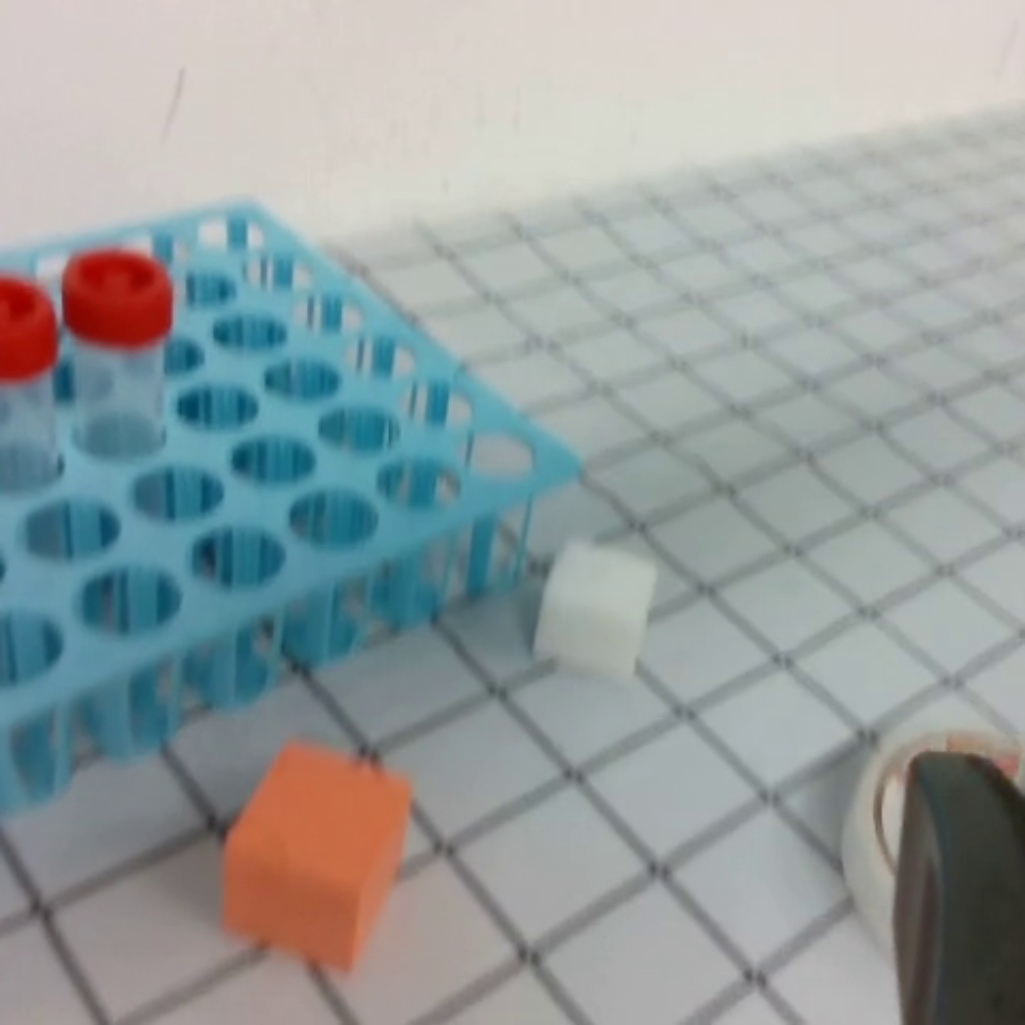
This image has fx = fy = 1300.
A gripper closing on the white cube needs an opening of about 1.4 inches.
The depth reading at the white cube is 16.7 inches.
